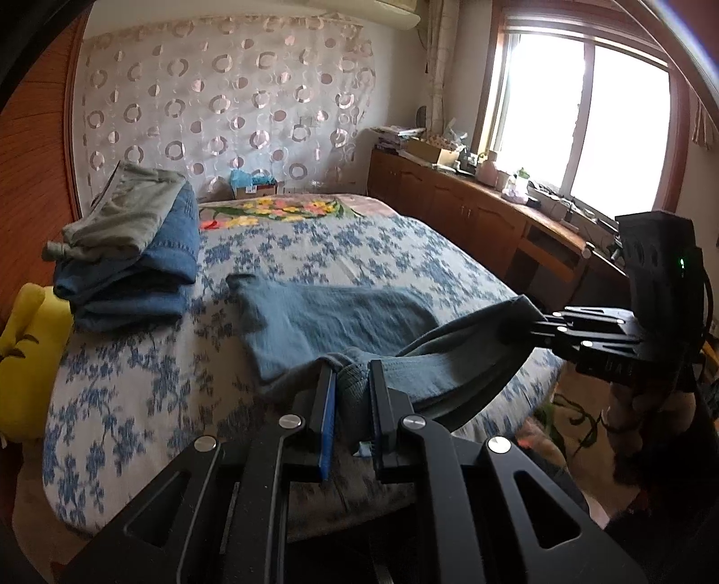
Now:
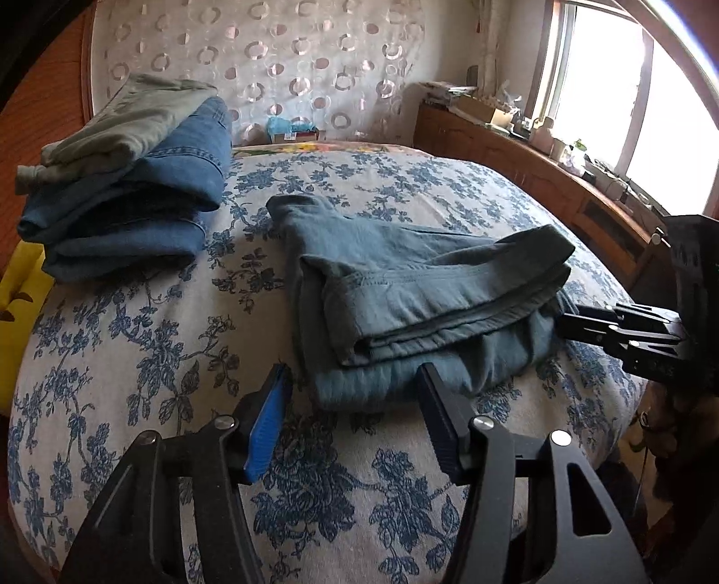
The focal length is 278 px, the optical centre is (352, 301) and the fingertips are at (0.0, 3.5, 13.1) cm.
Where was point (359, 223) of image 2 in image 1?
[287, 289]
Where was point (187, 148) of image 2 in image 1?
[171, 242]
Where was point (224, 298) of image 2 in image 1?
[202, 342]
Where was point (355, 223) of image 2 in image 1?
[284, 289]
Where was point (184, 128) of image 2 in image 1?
[167, 224]
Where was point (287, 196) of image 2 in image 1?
[239, 272]
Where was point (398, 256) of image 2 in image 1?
[311, 310]
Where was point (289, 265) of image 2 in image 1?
[241, 321]
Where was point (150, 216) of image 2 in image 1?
[151, 288]
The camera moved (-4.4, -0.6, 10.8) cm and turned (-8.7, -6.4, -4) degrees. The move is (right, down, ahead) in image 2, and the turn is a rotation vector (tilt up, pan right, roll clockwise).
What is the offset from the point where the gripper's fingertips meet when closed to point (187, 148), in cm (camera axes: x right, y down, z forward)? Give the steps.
Same point in image 1: (171, 242)
Lens distortion: too large to triangulate
Depth by eye ≈ 15.3 cm
Right of the camera ≈ -12.0 cm
Down from the camera ≈ -11.2 cm
From the fingertips = (right, down, depth) − fingertips = (-12.0, -11.2, 15.3) − (0.0, 3.5, 13.1) = (-12.0, -14.7, 2.2) cm
Would closing now pinch that exact spot? no
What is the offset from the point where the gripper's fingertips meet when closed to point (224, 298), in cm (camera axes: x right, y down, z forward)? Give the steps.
Same point in image 1: (202, 342)
Lens distortion: too large to triangulate
Depth by eye ≈ 16.3 cm
Right of the camera ≈ -8.1 cm
Down from the camera ≈ -0.2 cm
From the fingertips = (right, down, depth) − fingertips = (-8.1, -0.2, 16.3) − (0.0, 3.5, 13.1) = (-8.1, -3.7, 3.2) cm
Would closing now pinch that exact spot? no
